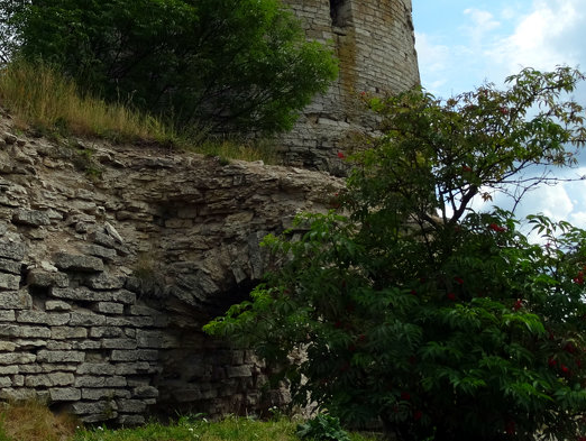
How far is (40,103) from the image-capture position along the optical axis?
8.08 m

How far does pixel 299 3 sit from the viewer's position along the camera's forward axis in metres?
15.5

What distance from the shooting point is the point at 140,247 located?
8.46 m

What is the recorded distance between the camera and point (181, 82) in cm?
1176

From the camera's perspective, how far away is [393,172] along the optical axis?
641 cm

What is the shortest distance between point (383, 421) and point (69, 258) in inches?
140

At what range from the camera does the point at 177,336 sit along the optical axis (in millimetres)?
8520

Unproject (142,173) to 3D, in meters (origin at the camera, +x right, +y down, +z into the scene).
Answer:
(-1.87, -0.58, 8.66)

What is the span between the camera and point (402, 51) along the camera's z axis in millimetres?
17658

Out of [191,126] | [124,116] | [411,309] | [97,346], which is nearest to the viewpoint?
[411,309]

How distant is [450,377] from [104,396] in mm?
3830

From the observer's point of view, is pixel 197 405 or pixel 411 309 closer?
pixel 411 309

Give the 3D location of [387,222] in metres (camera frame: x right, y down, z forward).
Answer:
(0.79, 0.00, 6.39)

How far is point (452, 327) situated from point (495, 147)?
1601 mm

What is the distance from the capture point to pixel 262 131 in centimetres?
1330

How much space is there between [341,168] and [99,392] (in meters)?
7.18

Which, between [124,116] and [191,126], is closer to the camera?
[124,116]

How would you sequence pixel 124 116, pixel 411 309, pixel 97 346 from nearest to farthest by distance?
pixel 411 309 → pixel 97 346 → pixel 124 116

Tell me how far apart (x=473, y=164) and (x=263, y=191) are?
114 inches

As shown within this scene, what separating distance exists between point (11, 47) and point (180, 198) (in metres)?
4.91

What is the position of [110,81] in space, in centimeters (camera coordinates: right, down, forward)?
(-288, -220, 1087)

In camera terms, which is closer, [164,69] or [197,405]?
[197,405]

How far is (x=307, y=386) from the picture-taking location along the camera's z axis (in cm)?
633
